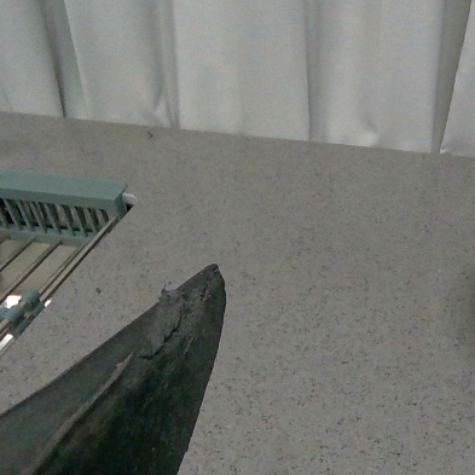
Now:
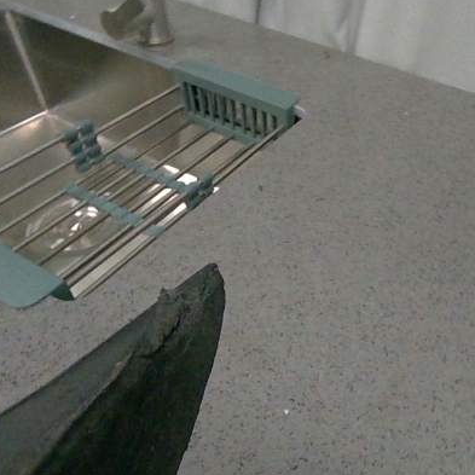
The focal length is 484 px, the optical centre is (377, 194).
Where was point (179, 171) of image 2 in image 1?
[0, 295]
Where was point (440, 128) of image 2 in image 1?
[279, 181]
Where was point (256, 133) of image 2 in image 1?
[87, 232]
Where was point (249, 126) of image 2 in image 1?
[77, 226]
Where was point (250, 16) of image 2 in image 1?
[56, 110]
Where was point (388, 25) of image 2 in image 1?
[206, 94]
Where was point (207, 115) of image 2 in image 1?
[23, 226]
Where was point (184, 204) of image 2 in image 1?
[9, 334]
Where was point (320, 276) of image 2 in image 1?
hidden
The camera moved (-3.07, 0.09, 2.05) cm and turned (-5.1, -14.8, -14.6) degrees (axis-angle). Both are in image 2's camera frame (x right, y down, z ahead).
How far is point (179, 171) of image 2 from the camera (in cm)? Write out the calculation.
Same point in image 1: (0, 295)
Lens distortion: too large to triangulate
Estimated depth: about 59.8 cm
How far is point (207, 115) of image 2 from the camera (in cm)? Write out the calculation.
Same point in image 1: (23, 226)
Lens distortion: too large to triangulate
Estimated depth: about 69.1 cm
